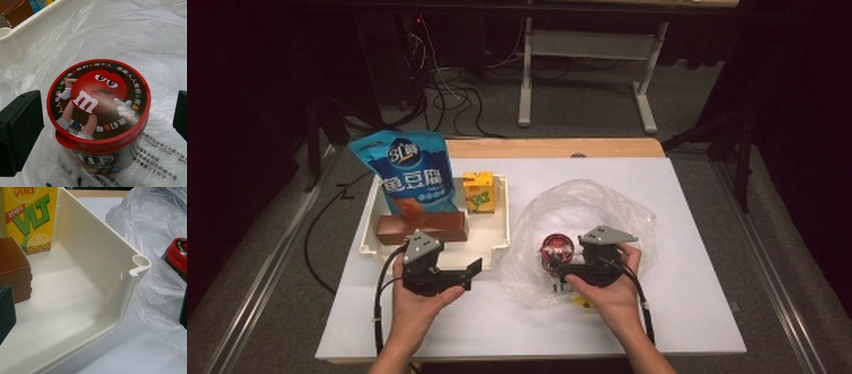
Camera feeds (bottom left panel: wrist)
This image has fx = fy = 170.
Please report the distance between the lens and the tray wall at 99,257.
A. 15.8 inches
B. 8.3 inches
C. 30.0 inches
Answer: B
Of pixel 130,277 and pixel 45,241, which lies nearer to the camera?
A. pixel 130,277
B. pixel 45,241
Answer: A
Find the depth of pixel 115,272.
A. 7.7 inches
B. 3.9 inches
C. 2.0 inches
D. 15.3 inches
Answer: A
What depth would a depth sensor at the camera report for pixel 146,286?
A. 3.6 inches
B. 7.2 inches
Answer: B
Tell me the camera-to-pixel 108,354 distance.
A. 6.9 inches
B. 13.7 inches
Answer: A
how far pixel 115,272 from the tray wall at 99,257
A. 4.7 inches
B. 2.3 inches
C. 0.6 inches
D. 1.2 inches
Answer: D
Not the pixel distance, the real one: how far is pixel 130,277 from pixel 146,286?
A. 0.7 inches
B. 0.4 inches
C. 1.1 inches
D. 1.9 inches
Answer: D
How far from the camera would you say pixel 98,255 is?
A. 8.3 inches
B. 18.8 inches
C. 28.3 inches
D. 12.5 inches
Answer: A
